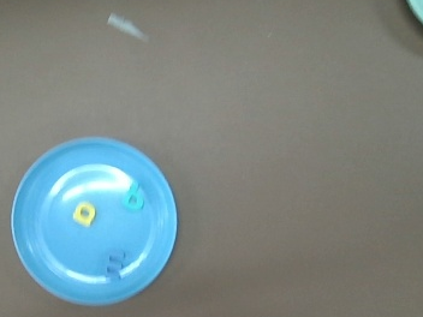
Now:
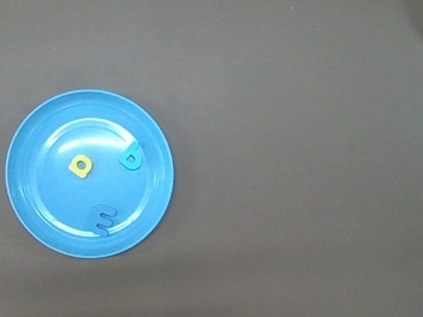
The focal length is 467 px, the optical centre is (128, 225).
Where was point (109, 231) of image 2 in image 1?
[121, 273]
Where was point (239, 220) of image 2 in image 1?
[248, 246]
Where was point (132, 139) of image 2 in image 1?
[132, 181]
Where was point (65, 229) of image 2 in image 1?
[77, 278]
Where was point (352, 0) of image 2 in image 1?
[327, 19]
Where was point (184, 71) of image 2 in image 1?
[173, 109]
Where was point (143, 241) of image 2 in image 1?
[155, 280]
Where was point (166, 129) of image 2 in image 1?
[163, 166]
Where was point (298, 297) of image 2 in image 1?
[318, 315]
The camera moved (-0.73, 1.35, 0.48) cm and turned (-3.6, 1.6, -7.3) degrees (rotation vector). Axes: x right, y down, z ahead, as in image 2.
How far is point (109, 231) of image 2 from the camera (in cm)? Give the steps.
Match in image 1: (121, 273)
Lens distortion: small
With the camera's turn undone = (121, 273) rotated by (3.6, -1.6, 7.3) degrees = (104, 242)
Parallax in y = 242 - 231 = 11 px
Pixels from centre = 242 - 225 = 17 px
Depth = (focal length * move down - pixels from centre * move ahead) / parallax = (467 * 1.35 - 17 * 0.48) / 11 = (630.45 - 8.16) / 11 = 622.29 / 11 = 56.6 cm
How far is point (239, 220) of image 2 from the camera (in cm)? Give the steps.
Match in image 1: (248, 246)
Lens distortion: small
With the camera's turn undone = (248, 246) rotated by (3.6, -1.6, 7.3) degrees = (232, 231)
Parallax in y = 231 - 220 = 11 px
Pixels from centre = 231 - 225 = 6 px
Depth = (focal length * move down - pixels from centre * move ahead) / parallax = (467 * 1.35 - 6 * 0.48) / 11 = (630.45 - 2.88) / 11 = 627.57 / 11 = 57.1 cm
